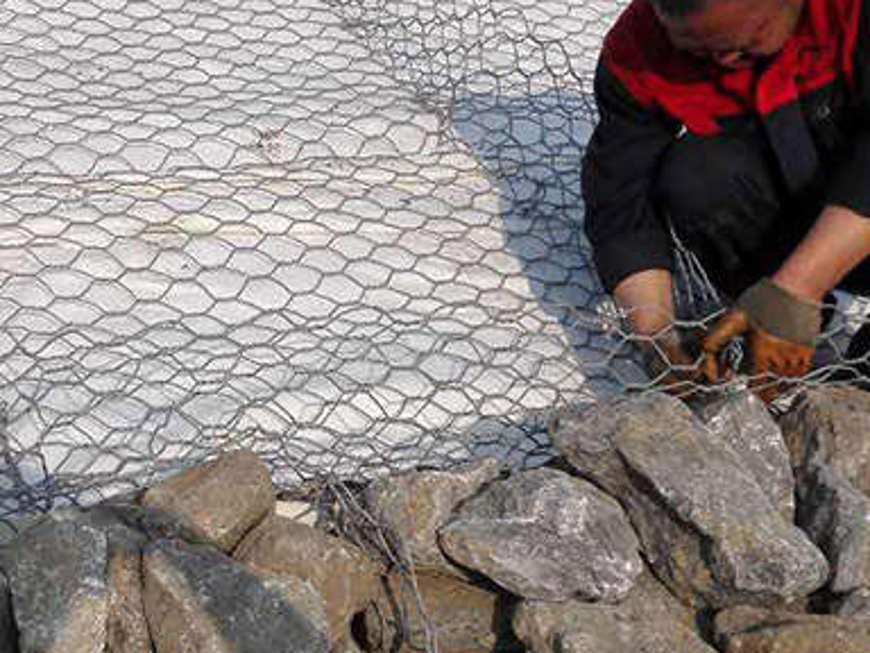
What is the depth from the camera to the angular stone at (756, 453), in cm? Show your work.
Opposite edges: (701, 407), (795, 519)
Actual size across the line of sight ≈ 20.7 cm
Size in the image = √((795 - 701)² + (519 - 407)²) = 146 px
Focal length ≈ 1650 px
Distance from the camera = focal length × actual size / size in the image = 1650 × 20.7 / 146 = 233.9 cm
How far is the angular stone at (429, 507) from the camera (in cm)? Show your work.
Opposite edges: (370, 483), (488, 483)
Actual size across the line of sight ≈ 15.7 cm
Size in the image = 488 - 370 = 118 px
Distance from the camera = focal length × actual size / size in the image = 1650 × 15.7 / 118 = 219.5 cm
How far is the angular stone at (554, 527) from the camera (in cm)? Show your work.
Opposite edges: (438, 539), (638, 539)
Actual size across the line of sight ≈ 25.7 cm
Size in the image = 638 - 438 = 200 px
Distance from the camera = focal length × actual size / size in the image = 1650 × 25.7 / 200 = 212.0 cm
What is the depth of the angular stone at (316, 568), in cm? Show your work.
Opposite edges: (260, 521), (363, 610)
Actual size across the line of sight ≈ 17.2 cm
Size in the image = √((363 - 260)² + (610 - 521)²) = 136 px
Distance from the camera = focal length × actual size / size in the image = 1650 × 17.2 / 136 = 208.7 cm
